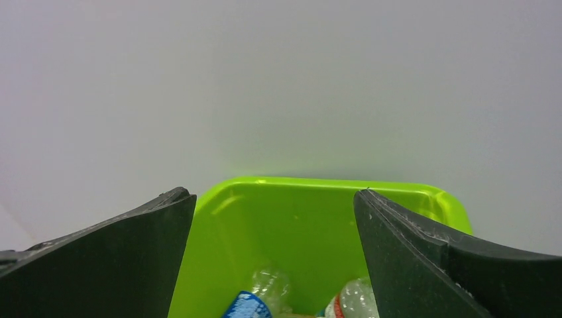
What's the distance to the surface at (61, 24) from the camera position? Answer: 0.367 m
Where along the depth axis is the surface at (228, 20), counting from the camera? Answer: 0.322 m
Less than 0.2 m from the camera: is that where the surface at (152, 216) is? (Y/N) Answer: Y
Please report the distance between the lens and the surface at (112, 73). Answer: 0.382 m
So is the surface at (126, 134) further from the camera than 0.2 m, would you say? (Y/N) Answer: Y
Estimate how far from the lens the surface at (540, 144) is. Answer: 0.292 m
What depth would a depth sensor at the camera report for the surface at (234, 100)? Answer: 0.359 m
